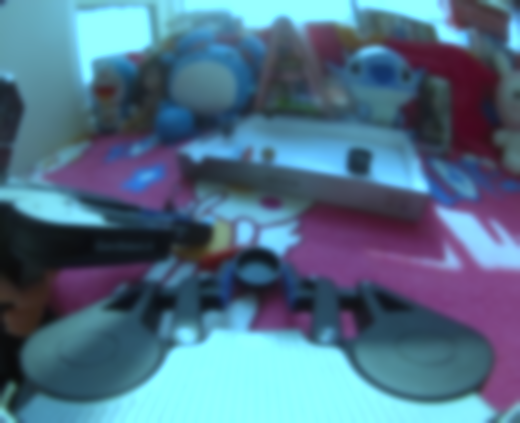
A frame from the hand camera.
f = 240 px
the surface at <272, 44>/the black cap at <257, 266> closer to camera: black cap at <257, 266>
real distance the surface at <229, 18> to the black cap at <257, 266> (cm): 63.2
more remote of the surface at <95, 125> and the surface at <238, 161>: surface at <95, 125>
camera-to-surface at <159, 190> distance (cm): 29.3
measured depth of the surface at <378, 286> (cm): 8.2
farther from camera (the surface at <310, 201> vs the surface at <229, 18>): surface at <229, 18>
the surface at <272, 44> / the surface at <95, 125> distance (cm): 58.9
